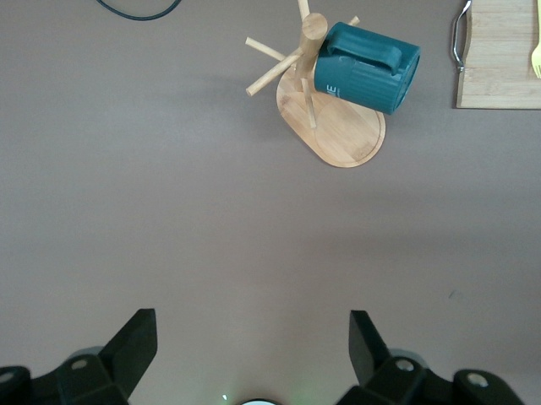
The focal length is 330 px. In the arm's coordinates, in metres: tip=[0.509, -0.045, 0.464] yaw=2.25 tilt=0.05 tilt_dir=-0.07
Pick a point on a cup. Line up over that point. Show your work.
Cup: pixel (368, 56)
Going straight down, the gripper lands at: (276, 207)
Offset right in the image ≈ 0.102 m
Offset up in the image ≈ 0.186 m
Image right, in the arm's axes = (cos(yaw), sin(yaw)) = (cos(2.25), sin(2.25)) = (-0.628, 0.778)
Image up, in the arm's axes = (-sin(yaw), cos(yaw)) = (-0.778, -0.628)
Move = offset right × image right + offset up × image up = 0.102 × (-0.628, 0.778) + 0.186 × (-0.778, -0.628) = (-0.209, -0.037) m
New position = tip + move = (0.509, -0.045) + (-0.209, -0.037) = (0.300, -0.082) m
Length of the move = √((-0.209)² + (-0.037)²) = 0.212 m
Lined up to begin with (within 0.02 m)? 0.212 ≥ 0.02, so no
